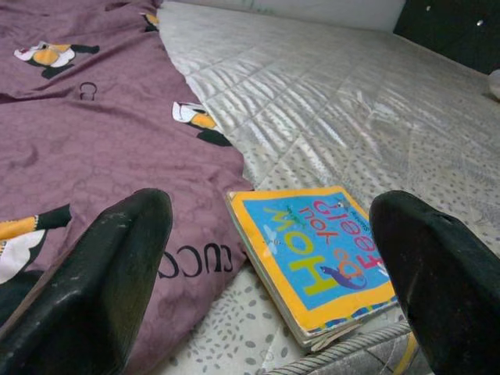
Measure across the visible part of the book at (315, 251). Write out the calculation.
Physical size ≈ 17.1 cm
Endpoints: (283, 190), (356, 327)
Apparent size = √((356 - 283)² + (327 - 190)²) = 155 px
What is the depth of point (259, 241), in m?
0.307
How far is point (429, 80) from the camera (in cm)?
103.9
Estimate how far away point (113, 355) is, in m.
0.066
